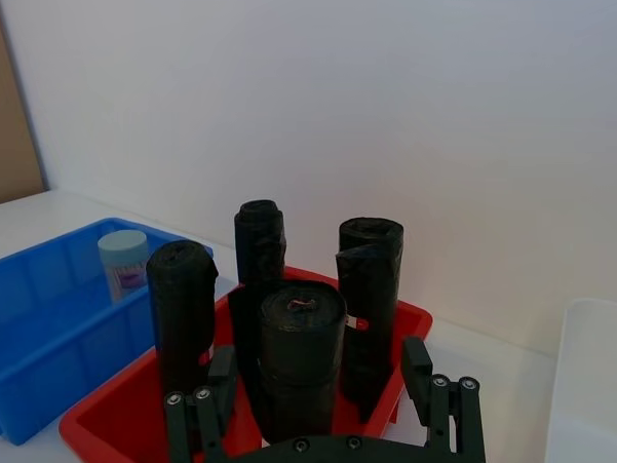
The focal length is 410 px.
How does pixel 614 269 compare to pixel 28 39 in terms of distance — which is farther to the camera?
pixel 28 39

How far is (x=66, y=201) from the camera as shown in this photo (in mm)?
730

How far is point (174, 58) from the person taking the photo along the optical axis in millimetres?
522

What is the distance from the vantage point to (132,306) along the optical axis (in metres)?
0.368

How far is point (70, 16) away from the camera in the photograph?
591 millimetres

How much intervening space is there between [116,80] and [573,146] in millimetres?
588

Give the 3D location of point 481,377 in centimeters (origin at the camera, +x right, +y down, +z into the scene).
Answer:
(16.4, 13.8, 38.2)

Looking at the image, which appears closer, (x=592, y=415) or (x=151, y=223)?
(x=592, y=415)

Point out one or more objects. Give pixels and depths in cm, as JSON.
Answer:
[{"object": "white box", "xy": [598, 382], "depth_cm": 31.2}]

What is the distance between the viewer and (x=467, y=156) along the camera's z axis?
38.2 centimetres

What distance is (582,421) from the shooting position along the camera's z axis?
0.325 meters

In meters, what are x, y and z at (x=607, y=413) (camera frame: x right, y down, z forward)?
(0.235, 0.143, 0.316)

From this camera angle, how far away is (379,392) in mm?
327

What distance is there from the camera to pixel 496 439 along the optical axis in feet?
1.051

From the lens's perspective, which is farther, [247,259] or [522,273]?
[522,273]

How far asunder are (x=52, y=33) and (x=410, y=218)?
2.026 ft

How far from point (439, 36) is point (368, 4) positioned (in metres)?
0.076

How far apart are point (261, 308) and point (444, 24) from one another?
0.988ft
